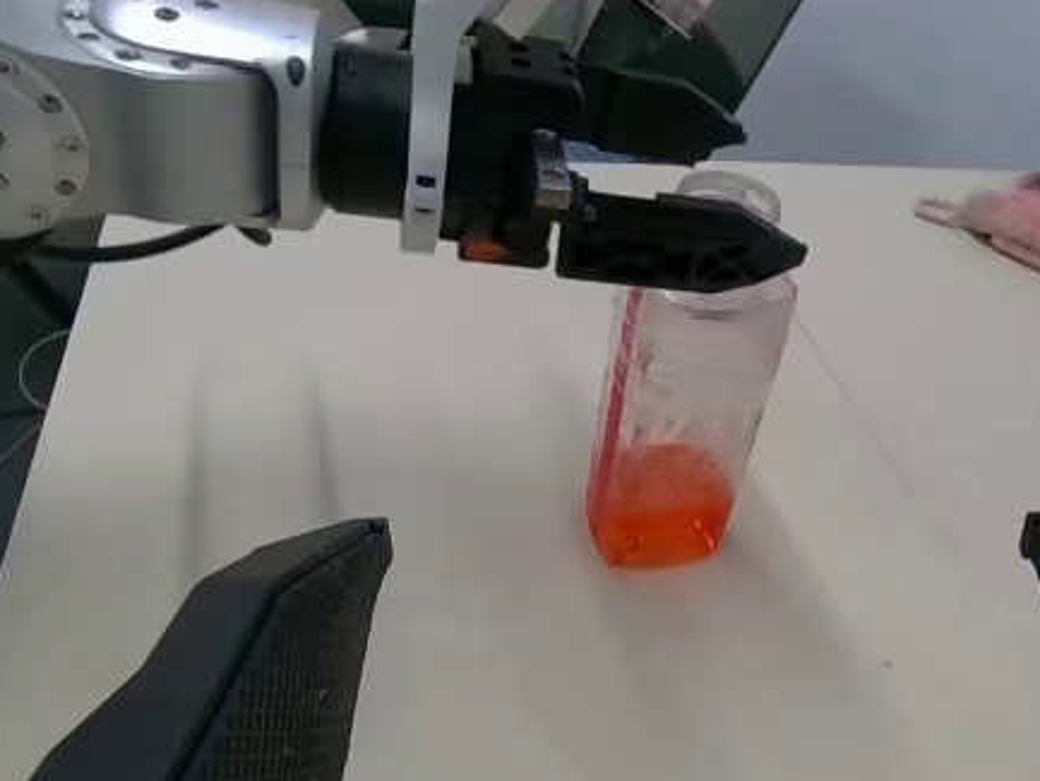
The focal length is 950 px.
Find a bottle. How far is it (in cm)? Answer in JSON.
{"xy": [700, 356], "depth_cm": 31.5}
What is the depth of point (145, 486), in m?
0.376
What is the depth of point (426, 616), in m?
0.352
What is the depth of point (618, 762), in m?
0.320
